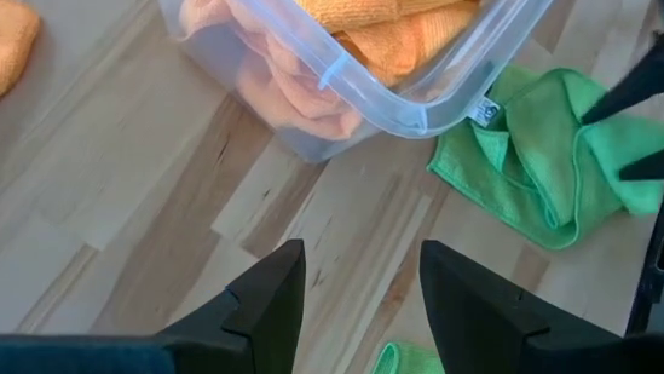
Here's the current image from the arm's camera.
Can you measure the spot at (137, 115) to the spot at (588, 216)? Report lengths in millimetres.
370 mm

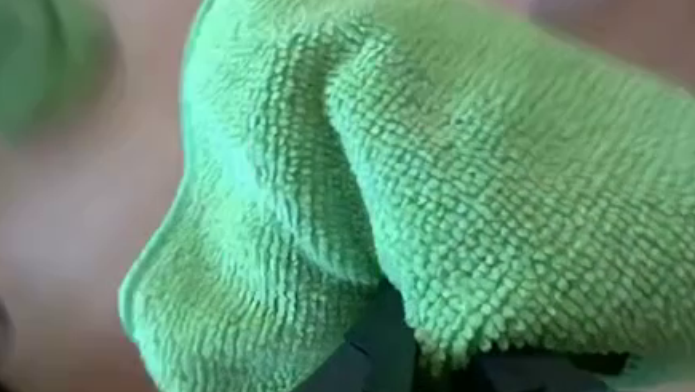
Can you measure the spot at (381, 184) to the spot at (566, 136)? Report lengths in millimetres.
34 mm

